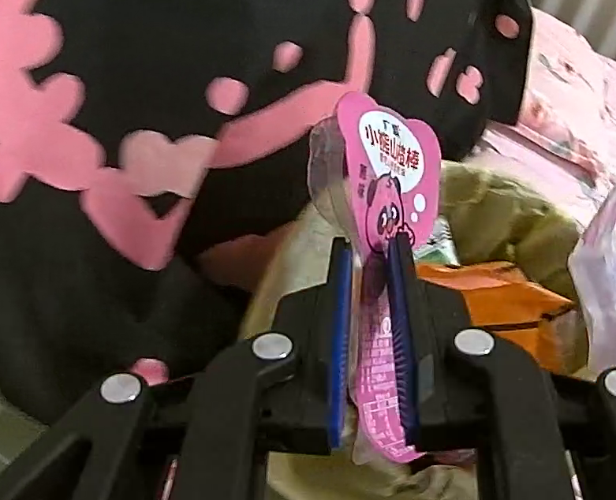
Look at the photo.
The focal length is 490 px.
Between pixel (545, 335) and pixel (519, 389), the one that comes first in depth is pixel (519, 389).
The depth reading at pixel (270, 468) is 23.5 cm.
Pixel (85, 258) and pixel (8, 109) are 9.2 cm apart.
